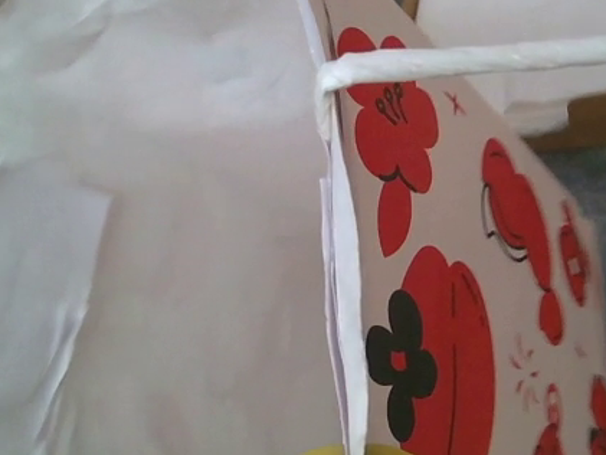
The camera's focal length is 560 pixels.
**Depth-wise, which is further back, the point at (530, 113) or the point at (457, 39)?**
The point at (457, 39).

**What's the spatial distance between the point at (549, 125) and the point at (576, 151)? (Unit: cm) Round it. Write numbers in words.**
Four centimetres.

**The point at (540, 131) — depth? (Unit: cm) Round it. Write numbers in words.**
Thirty-nine centimetres.

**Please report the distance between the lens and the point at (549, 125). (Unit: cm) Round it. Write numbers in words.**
Thirty-eight centimetres.

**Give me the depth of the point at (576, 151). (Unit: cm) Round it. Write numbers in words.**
Forty centimetres.

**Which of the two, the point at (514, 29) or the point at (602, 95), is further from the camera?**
The point at (514, 29).

